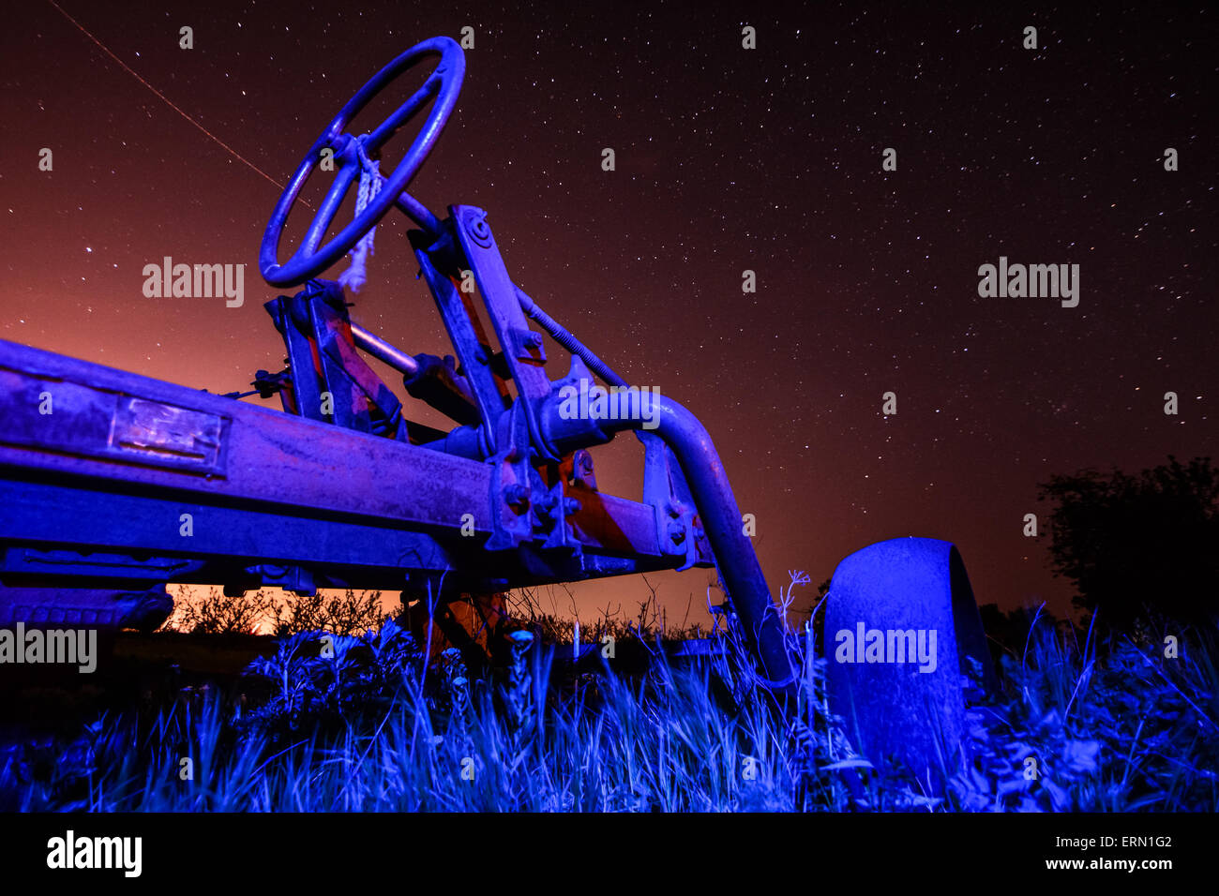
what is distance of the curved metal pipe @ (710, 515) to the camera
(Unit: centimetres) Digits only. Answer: 136.1
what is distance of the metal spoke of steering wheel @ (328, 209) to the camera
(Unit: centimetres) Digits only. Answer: 128.0
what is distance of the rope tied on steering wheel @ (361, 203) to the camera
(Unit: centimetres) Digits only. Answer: 121.8
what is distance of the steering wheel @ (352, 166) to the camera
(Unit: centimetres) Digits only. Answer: 132.1
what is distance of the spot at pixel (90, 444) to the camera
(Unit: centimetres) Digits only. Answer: 87.8
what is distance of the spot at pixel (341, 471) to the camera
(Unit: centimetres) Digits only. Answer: 108.5
